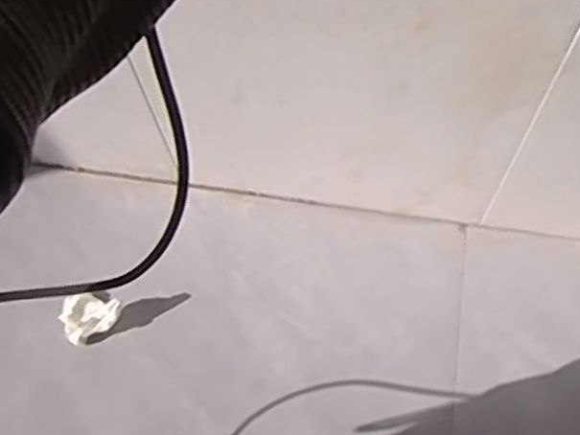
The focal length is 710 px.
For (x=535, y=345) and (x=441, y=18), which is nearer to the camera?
(x=441, y=18)

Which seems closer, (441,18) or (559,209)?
(441,18)

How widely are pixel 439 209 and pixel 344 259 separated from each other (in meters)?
0.14

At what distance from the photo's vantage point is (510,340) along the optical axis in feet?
2.79

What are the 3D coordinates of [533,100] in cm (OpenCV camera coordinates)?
(22.6, -10.9, 64.2)

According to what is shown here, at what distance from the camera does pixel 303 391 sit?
0.84 m

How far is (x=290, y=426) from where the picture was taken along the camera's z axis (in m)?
0.82

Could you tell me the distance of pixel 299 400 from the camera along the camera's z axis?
0.83 meters

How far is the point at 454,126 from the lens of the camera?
2.349 ft

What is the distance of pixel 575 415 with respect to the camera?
79.7 cm

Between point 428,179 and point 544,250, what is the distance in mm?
197

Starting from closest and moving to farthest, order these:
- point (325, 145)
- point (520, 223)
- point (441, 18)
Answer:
1. point (441, 18)
2. point (325, 145)
3. point (520, 223)

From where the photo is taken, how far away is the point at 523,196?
0.82 meters

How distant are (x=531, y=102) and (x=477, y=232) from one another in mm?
291

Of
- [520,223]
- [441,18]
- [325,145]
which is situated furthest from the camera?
[520,223]

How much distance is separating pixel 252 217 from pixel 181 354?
190 millimetres

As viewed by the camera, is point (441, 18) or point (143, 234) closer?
point (441, 18)

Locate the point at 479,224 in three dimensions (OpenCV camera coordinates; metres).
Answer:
(0.246, 0.009, 0.906)

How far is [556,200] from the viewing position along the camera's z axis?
0.81 metres

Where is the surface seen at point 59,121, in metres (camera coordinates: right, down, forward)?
(-0.286, -0.121, 0.916)

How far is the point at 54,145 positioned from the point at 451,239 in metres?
0.52

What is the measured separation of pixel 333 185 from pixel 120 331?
31.2 cm

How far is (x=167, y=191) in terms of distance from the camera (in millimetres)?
949
